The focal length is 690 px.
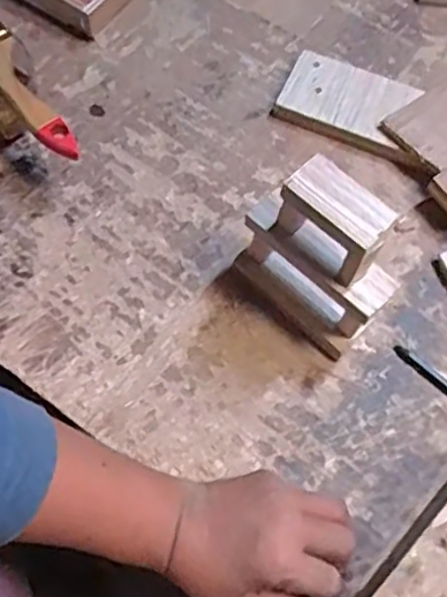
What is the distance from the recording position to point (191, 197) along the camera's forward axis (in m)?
0.583

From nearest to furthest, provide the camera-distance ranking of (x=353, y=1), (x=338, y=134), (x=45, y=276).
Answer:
(x=45, y=276) → (x=338, y=134) → (x=353, y=1)

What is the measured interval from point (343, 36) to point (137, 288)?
335mm

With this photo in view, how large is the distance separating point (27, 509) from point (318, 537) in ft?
0.566

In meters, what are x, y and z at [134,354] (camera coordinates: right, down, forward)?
(-0.067, 0.042, 0.525)

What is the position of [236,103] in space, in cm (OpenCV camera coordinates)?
(1.2, -17.9, 62.4)

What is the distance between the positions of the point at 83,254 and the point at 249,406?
0.588 ft

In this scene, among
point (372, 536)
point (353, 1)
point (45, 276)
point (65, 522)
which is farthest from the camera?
point (353, 1)

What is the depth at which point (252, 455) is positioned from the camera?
1.648ft

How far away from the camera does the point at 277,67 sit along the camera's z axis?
25.37 inches

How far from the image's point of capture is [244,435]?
1.666ft

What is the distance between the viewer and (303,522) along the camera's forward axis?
1.397ft

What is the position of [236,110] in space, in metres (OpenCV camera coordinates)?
(0.012, -0.172, 0.621)

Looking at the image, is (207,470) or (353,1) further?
(353,1)

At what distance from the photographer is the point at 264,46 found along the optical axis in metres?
0.659

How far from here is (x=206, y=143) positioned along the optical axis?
607mm

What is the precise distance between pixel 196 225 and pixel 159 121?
11.1 cm

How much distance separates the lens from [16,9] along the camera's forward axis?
0.667 meters

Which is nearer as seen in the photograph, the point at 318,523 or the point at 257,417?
the point at 318,523

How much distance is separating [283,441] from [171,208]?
21.1 cm

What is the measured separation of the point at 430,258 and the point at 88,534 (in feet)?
1.130

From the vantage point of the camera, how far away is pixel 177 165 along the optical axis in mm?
596

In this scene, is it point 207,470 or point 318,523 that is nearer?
point 318,523
